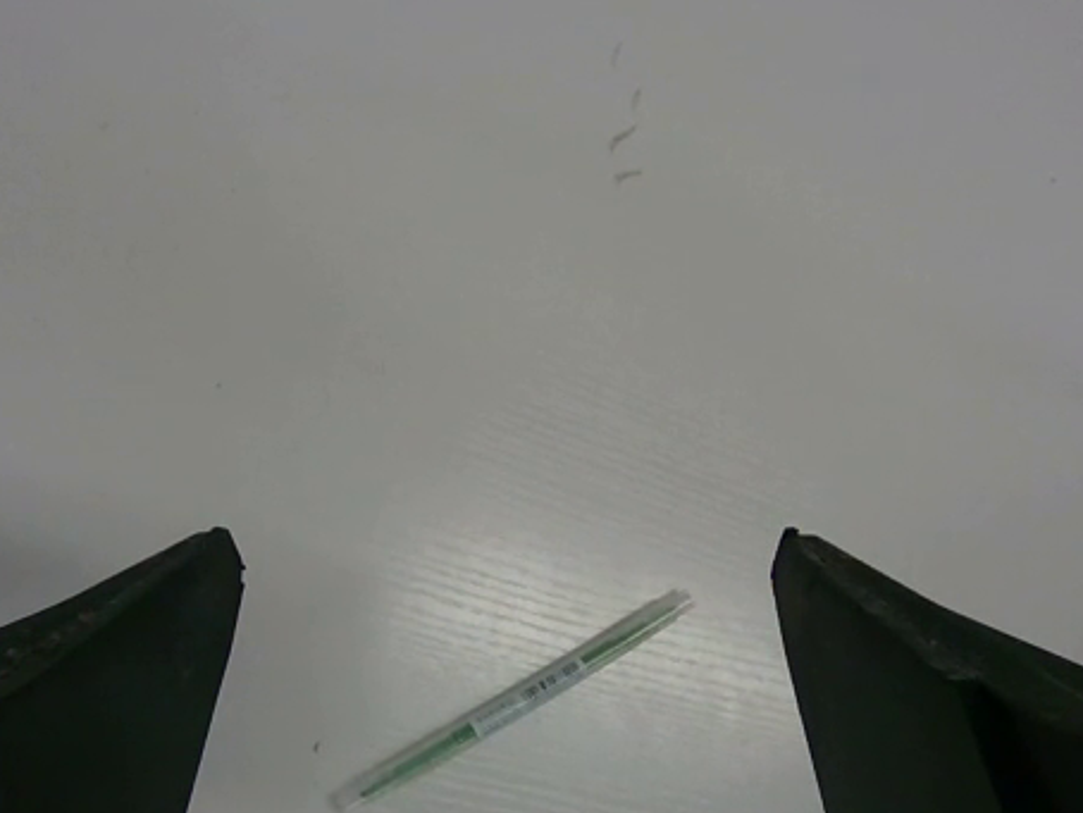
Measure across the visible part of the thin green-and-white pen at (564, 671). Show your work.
Real size ≈ 15.6 cm
Edges: (337, 807), (691, 596)
Size in the image = √((691 - 337)² + (807 - 596)²) = 412 px
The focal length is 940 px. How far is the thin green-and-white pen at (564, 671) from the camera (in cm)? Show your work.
Distance from the camera = focal length · real size / size in the image = 940 · 15.6 / 412 = 35.6 cm
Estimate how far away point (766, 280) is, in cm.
41.4
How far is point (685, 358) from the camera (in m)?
0.40
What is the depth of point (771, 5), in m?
0.44
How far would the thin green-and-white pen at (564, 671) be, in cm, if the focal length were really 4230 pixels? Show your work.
Distance from the camera = focal length · real size / size in the image = 4230 · 15.6 / 412 = 160.2 cm
